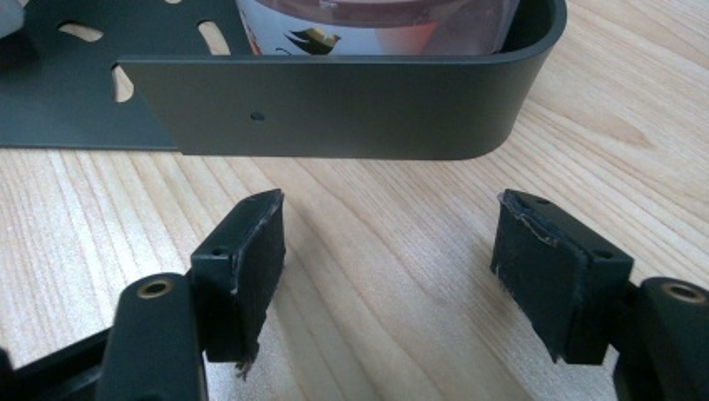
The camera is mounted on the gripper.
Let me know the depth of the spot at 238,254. approx. 6.3 centimetres
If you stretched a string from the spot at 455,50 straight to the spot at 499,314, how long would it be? approx. 7.3 centimetres
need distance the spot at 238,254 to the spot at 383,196 approx. 6.4 centimetres
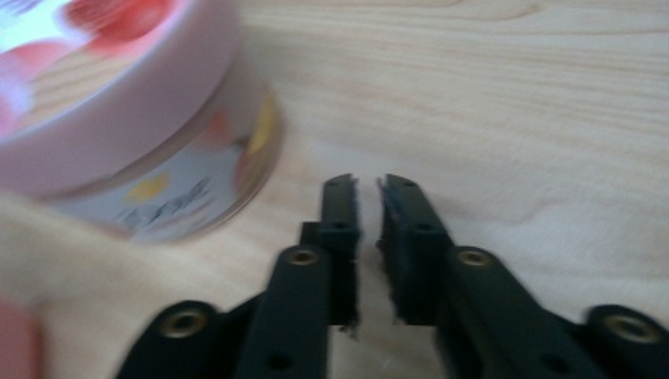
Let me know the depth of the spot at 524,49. approx. 14.8 centimetres
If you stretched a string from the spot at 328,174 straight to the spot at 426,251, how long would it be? approx. 6.7 centimetres
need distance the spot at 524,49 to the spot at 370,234 approx. 10.7 centimetres
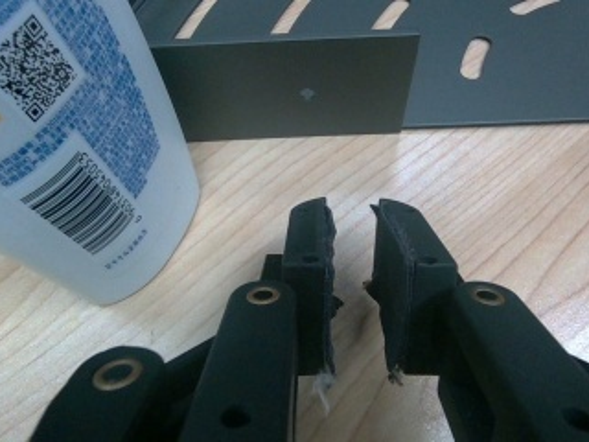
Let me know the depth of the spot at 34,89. approx. 7.0 centimetres
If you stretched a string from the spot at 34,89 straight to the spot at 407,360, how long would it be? approx. 8.4 centimetres
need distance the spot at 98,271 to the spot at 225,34 approx. 12.0 centimetres
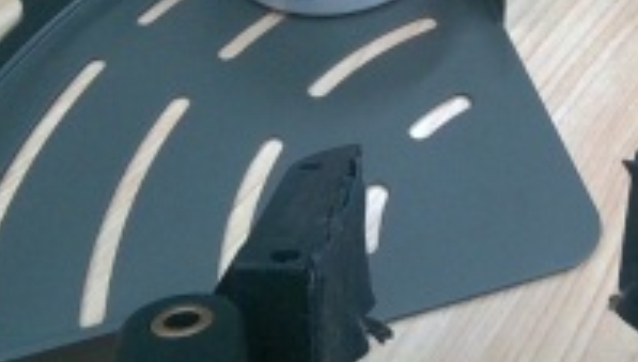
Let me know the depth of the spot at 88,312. approx. 21.6 centimetres
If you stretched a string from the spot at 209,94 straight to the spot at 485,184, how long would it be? approx. 10.4 centimetres
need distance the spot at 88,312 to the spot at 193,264 approx. 3.2 centimetres
